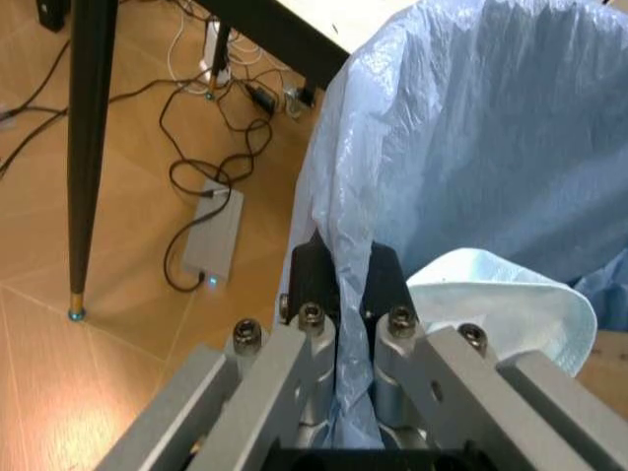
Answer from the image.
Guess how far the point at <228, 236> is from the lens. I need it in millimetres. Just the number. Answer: 992
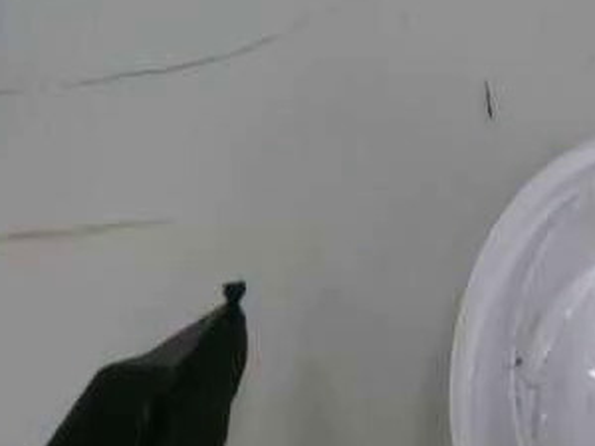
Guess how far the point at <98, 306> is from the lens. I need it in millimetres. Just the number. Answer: 154
